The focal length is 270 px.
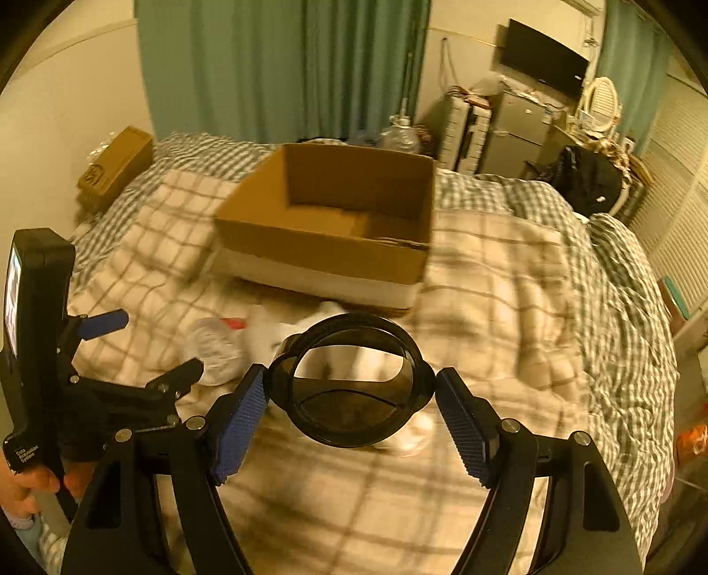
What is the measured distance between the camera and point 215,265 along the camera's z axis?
1.105 ft

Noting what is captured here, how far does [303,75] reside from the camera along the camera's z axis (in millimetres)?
1622

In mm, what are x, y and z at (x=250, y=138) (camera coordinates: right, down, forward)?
(-596, -914, 1303)

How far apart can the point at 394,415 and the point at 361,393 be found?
0.02 metres

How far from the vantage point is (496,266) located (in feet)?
1.08

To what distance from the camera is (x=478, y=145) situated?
149.9 centimetres

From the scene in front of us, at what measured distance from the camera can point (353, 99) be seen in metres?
1.80

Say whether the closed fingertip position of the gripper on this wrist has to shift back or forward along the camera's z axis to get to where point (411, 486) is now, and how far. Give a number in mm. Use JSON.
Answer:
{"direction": "forward", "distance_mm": 21}

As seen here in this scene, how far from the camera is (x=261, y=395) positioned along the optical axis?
3.83 inches

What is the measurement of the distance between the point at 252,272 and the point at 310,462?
0.20m

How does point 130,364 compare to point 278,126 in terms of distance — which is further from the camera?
point 278,126

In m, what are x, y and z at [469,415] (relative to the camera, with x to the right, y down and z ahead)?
(0.036, 0.037, 0.075)

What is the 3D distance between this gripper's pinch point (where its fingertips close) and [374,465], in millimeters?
91

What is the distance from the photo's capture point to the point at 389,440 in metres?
0.17

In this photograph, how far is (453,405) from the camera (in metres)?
0.09

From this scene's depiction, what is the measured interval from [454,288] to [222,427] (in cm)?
29.1

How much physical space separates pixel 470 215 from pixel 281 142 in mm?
1815

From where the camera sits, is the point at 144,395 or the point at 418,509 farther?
the point at 418,509

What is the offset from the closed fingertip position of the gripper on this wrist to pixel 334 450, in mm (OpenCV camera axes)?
(-15, 77, 49)

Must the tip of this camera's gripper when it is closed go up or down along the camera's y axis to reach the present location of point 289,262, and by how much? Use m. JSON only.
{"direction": "up", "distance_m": 0.069}

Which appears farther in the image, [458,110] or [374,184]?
[458,110]

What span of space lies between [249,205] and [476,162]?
183.9 cm

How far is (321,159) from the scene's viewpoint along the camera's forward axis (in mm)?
349

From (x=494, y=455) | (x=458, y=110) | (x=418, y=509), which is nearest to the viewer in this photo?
(x=494, y=455)

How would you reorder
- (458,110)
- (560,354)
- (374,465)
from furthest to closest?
1. (458,110)
2. (560,354)
3. (374,465)

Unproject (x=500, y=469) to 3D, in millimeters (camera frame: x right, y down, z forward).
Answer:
(39, 46, 54)

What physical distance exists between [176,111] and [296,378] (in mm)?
1158
